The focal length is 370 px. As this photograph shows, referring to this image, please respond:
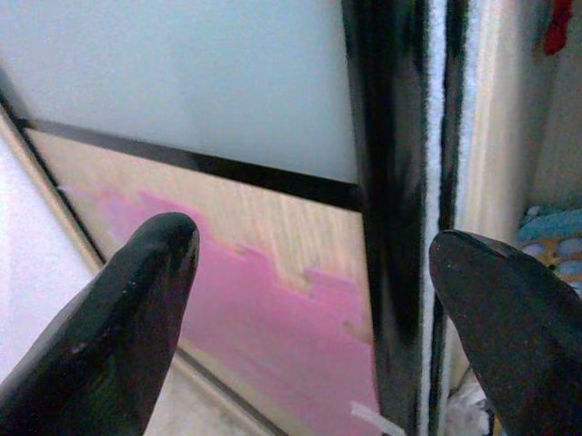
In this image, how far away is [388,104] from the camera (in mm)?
176

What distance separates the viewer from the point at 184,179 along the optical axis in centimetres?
38.0

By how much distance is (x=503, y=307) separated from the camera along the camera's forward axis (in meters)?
0.071

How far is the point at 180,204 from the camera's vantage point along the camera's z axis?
0.413 meters

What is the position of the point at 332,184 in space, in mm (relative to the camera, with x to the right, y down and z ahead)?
(25, -22, 238)

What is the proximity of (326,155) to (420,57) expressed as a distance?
0.282 feet

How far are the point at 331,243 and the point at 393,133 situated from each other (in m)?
0.107

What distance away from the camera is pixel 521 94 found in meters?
0.363

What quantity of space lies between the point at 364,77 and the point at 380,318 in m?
0.179

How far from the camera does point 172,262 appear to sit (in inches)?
3.06

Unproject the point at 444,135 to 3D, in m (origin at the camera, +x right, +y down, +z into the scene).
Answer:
(0.077, -0.043, 0.188)

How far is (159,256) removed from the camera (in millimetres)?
73

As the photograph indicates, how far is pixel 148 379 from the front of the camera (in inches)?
2.79

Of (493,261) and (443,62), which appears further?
(443,62)

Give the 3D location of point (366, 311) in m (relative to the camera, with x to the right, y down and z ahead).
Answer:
(0.056, 0.072, 0.288)

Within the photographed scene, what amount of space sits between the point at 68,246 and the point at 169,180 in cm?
63.8

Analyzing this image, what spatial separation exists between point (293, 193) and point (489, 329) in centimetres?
20.3

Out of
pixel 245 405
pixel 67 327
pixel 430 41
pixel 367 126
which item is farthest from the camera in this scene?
pixel 245 405

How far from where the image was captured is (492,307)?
0.075 metres

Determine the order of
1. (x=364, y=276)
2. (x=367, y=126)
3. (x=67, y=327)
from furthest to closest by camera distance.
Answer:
(x=364, y=276), (x=367, y=126), (x=67, y=327)

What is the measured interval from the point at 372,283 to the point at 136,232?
0.201 meters

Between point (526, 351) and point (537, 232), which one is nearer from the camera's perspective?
point (526, 351)

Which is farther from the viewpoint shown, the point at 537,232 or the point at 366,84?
the point at 537,232
